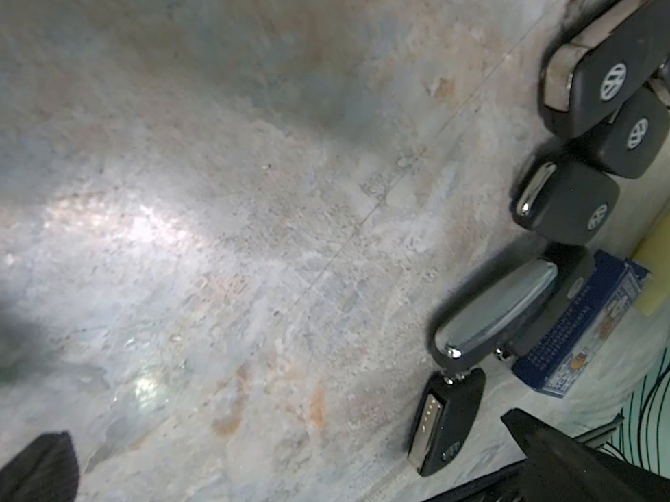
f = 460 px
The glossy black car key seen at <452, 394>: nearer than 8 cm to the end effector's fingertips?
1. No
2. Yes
1
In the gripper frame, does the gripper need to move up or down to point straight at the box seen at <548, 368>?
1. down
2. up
1
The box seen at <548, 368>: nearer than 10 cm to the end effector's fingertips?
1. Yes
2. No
2
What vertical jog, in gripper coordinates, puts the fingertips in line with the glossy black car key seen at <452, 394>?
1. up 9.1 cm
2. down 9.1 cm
2
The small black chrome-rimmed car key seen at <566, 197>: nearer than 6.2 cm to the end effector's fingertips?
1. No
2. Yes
1
